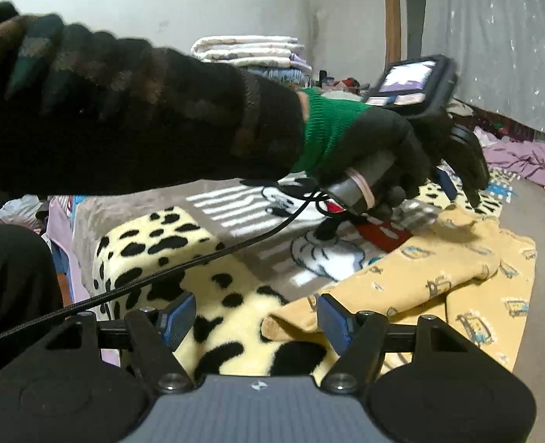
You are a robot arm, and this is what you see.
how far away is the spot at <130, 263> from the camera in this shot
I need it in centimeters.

I'd estimate 24.1 cm.

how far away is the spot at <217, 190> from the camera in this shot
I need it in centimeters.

I'd estimate 40.1 cm.

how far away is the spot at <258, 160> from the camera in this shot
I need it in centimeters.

I'd estimate 19.4 cm.

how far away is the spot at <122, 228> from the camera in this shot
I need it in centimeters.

I'd estimate 29.6 cm.

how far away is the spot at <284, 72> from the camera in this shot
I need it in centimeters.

I'd estimate 54.1 cm.

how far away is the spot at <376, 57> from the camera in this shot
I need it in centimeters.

I'd estimate 178.3 cm.

